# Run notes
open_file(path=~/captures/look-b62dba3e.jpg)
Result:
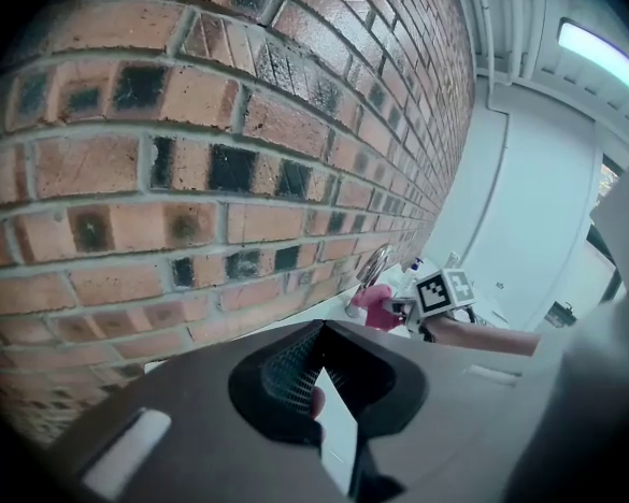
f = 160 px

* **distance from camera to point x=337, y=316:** 0.427 metres
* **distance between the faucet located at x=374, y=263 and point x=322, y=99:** 0.271 metres
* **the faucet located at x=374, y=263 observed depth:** 0.291 metres
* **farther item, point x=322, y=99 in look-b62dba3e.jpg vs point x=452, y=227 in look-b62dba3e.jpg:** point x=452, y=227 in look-b62dba3e.jpg
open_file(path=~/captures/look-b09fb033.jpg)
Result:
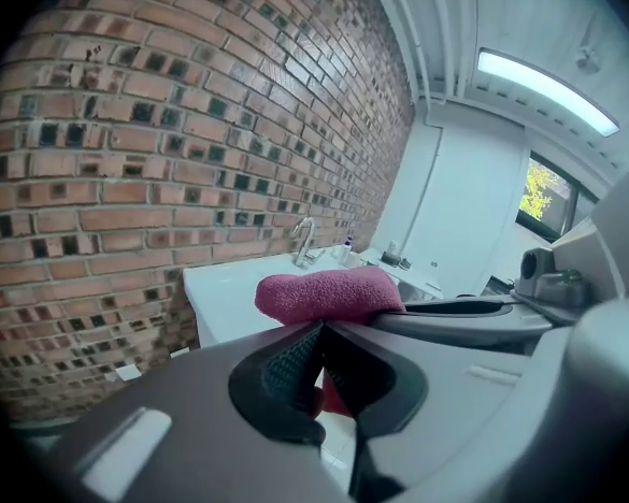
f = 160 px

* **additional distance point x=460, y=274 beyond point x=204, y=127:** 1.017 metres
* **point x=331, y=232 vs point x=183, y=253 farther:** point x=331, y=232
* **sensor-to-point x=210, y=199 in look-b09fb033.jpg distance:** 0.402 metres
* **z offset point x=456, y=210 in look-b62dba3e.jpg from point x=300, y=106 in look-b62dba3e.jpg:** 0.995 metres
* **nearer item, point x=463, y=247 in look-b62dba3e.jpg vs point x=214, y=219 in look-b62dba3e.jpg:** point x=214, y=219 in look-b62dba3e.jpg
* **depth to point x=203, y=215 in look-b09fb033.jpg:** 0.409 metres
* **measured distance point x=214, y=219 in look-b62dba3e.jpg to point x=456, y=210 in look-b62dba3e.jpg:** 1.724 metres
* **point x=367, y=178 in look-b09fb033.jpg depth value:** 1.078 metres
